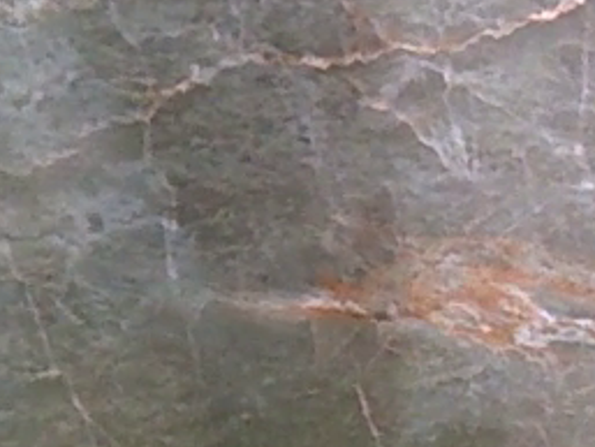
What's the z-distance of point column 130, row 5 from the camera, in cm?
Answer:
8.3
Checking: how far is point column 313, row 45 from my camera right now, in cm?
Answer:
8.5
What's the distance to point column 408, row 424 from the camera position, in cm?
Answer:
9.2
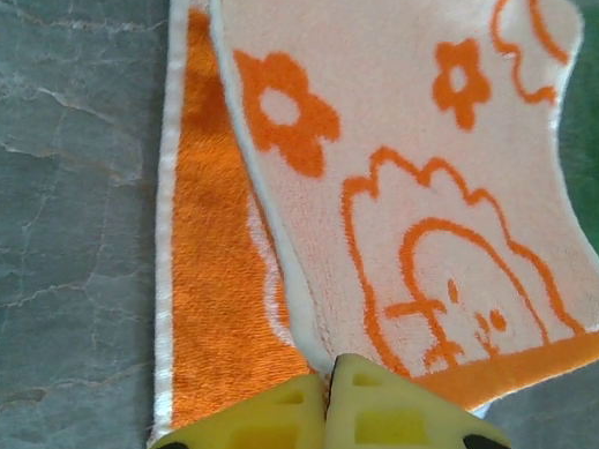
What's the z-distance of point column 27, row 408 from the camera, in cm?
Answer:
15.6
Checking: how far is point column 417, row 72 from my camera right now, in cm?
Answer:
22.4
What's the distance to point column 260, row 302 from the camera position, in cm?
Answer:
19.4
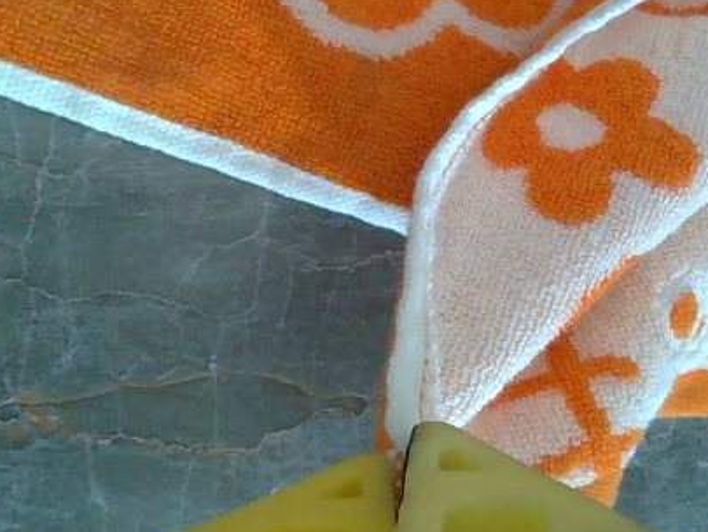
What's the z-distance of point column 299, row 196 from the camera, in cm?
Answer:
15.6
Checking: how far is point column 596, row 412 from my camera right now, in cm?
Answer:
14.0
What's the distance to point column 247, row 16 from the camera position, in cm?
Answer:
14.6
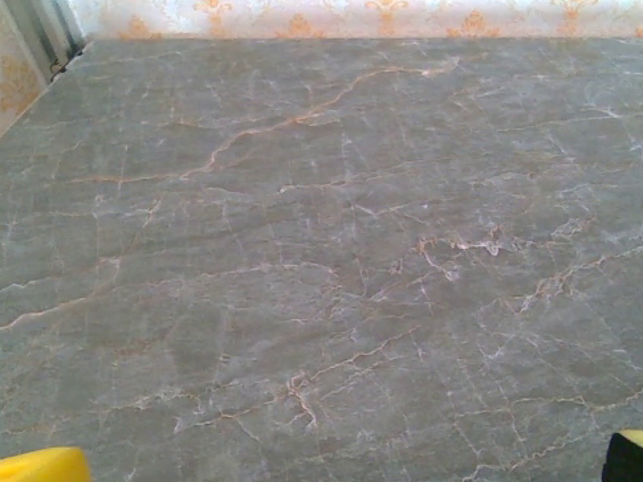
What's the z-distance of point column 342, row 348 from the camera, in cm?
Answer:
20.1
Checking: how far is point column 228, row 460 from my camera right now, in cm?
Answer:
17.3
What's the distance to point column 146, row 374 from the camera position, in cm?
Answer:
19.9
